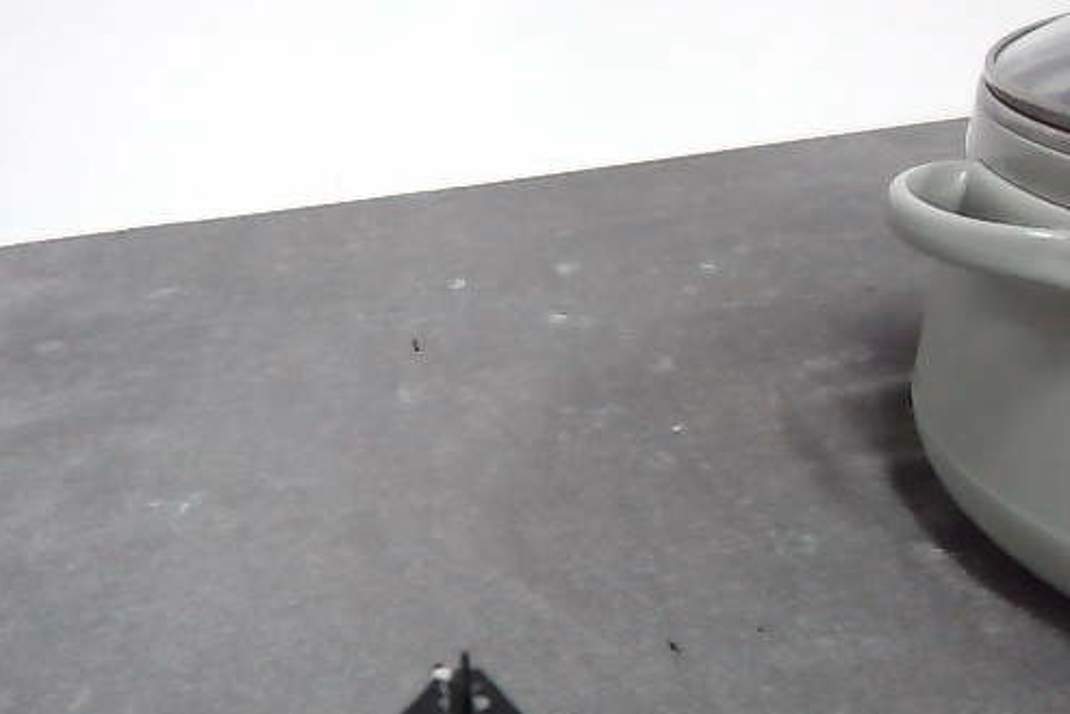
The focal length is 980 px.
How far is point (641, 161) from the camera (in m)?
0.751
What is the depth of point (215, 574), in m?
0.373
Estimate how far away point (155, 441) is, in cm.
46.5
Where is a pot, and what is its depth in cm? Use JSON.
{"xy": [1040, 396], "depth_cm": 26.9}
